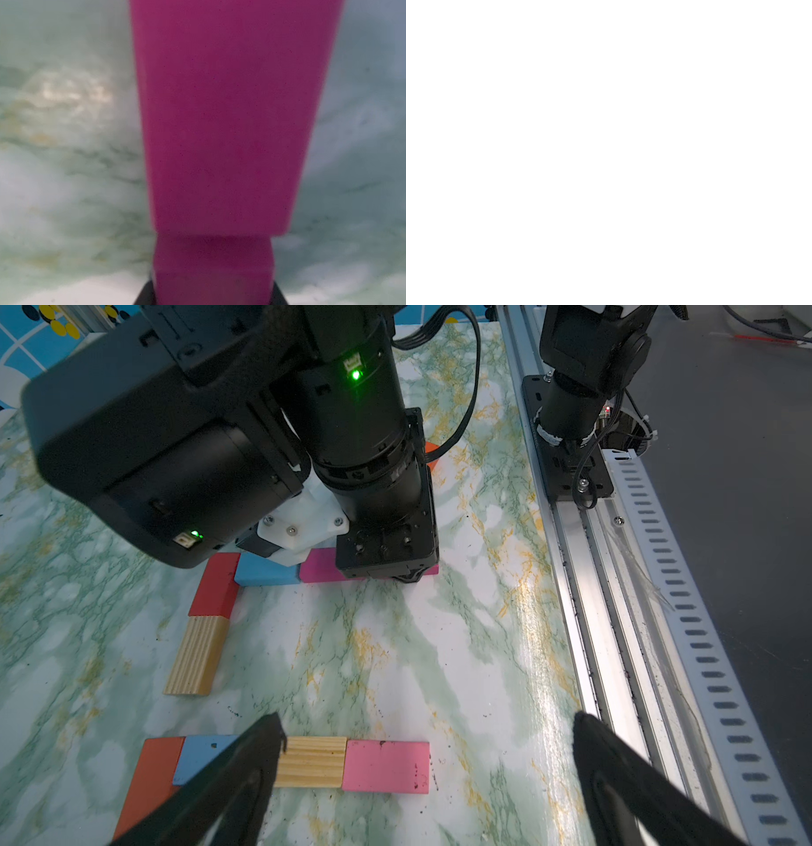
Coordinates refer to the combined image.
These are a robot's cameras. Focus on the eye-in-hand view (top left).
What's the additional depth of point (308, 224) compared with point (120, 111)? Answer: The depth offset of point (308, 224) relative to point (120, 111) is 2.1cm.
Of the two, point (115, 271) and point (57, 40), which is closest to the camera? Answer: Looking at point (115, 271) and point (57, 40), the camera sits closer to point (57, 40).
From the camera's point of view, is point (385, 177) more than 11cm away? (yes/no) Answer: No.
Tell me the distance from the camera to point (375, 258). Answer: The camera sees point (375, 258) at a depth of 9.3cm.
